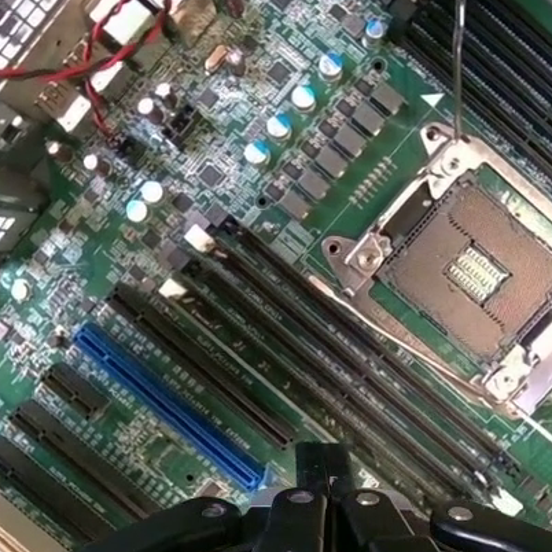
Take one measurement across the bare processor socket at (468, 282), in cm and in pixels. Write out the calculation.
Physical size ≈ 7.7 cm
Opposite edges: (411, 347), (547, 195)
Size in the image = √((547 − 411)² + (347 − 195)²) = 204 px
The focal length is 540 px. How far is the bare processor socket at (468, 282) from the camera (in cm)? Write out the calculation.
Distance = focal length × physical size ÷ size in the image = 540 × 7.7 ÷ 204 = 20.4 cm
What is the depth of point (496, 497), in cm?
19.8
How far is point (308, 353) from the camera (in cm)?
21.0
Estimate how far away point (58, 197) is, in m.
0.21
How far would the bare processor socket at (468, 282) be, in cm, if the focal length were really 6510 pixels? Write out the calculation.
Distance = focal length × physical size ÷ size in the image = 6510 × 7.7 ÷ 204 = 245.7 cm
